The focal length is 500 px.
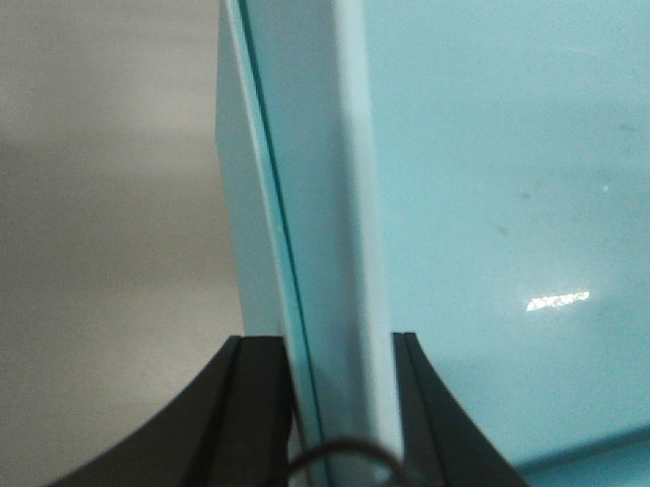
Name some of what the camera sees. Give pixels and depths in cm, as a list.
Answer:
- bin floor [488, 203]: 17.8 cm

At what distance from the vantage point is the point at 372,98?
0.16 metres

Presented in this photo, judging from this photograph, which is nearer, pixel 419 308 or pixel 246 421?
pixel 246 421

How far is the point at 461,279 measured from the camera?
17.0 cm

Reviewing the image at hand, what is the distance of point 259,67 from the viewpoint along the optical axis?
0.12m

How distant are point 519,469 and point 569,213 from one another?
0.309 ft

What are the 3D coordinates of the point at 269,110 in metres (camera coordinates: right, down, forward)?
(-0.010, -0.025, 0.112)

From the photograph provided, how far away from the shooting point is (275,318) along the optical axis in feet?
0.38

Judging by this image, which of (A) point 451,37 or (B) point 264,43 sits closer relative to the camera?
(B) point 264,43

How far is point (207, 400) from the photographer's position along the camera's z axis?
0.08 m

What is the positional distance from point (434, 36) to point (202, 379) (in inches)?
5.25

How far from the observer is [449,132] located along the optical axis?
174 millimetres

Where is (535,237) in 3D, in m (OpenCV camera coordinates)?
(0.082, 0.006, 0.186)

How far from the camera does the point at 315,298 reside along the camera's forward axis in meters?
0.09

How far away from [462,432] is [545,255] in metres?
0.13

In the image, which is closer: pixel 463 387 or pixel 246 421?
pixel 246 421

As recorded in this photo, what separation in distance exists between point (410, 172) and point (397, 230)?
2.0 centimetres

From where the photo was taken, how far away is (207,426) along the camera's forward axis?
7.3 centimetres
